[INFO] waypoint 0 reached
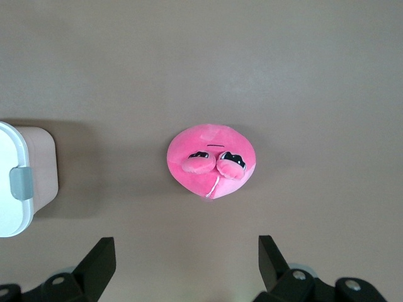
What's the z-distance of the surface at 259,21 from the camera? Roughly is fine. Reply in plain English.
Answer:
Somewhere near 21 inches.
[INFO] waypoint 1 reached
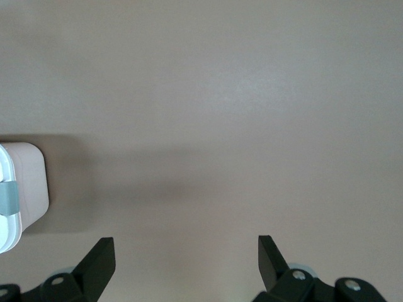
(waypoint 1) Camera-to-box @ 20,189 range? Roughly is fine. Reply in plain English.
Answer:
Roughly 19 inches from the viewpoint.
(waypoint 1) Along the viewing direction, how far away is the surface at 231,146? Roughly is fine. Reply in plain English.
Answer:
The camera is 23 inches from the surface at 231,146.
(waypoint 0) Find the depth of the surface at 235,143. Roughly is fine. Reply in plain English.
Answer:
The surface at 235,143 sits about 20 inches away.
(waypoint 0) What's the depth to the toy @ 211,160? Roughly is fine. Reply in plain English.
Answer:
Roughly 17 inches.
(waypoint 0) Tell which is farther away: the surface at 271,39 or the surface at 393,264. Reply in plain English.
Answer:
I'd go with the surface at 393,264.
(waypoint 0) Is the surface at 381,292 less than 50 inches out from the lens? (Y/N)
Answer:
Y
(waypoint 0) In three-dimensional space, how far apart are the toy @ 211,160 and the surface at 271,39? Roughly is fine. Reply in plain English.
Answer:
Best guess: 13 inches.
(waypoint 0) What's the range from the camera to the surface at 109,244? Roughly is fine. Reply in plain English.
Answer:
Estimated at 6 inches.
